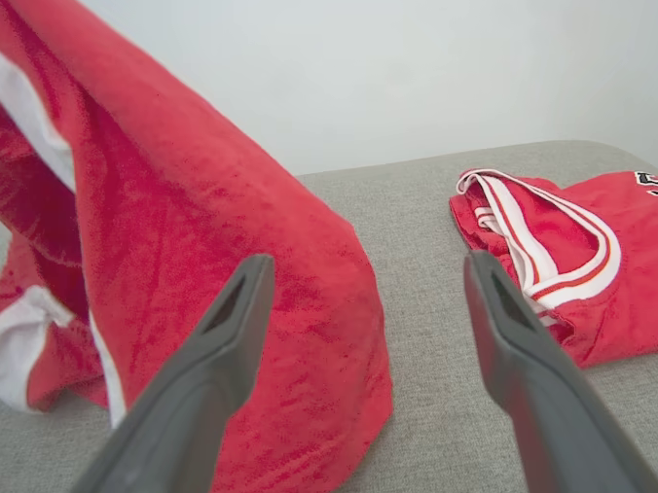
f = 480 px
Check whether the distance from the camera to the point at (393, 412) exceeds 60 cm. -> No
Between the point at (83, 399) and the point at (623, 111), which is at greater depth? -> The point at (623, 111)
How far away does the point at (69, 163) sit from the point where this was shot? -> 18.4 cm
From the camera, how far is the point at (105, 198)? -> 19.0 cm
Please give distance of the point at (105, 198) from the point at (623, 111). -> 70.6 cm
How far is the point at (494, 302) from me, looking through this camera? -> 8.8 cm
